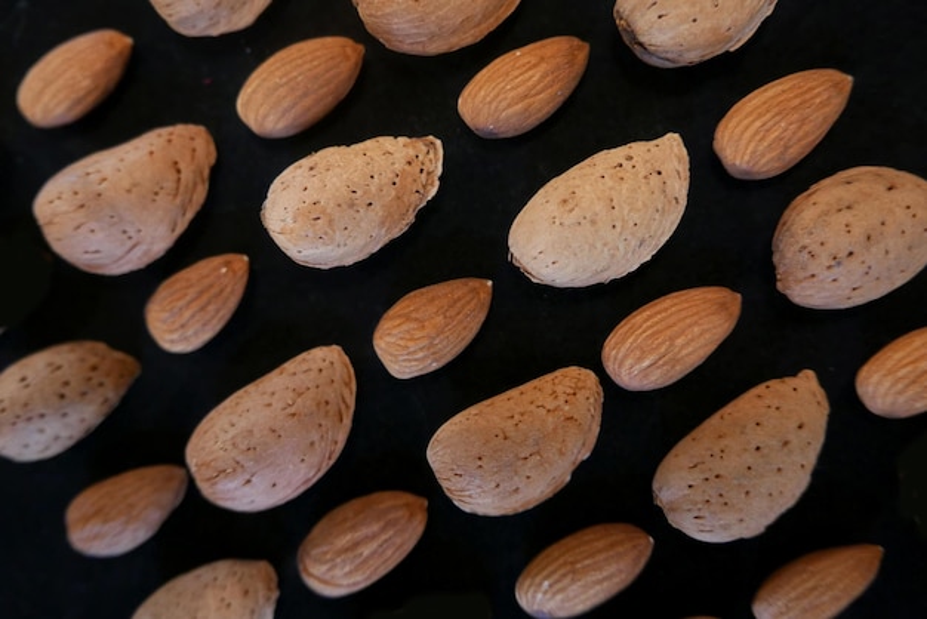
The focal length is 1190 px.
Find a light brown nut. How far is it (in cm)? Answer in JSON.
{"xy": [126, 200], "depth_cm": 20.2}
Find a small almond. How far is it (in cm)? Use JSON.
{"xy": [670, 336], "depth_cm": 19.3}
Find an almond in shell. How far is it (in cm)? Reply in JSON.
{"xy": [519, 443], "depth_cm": 19.4}
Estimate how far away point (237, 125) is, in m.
0.210
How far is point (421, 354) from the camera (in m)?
0.199
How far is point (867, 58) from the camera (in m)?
0.196
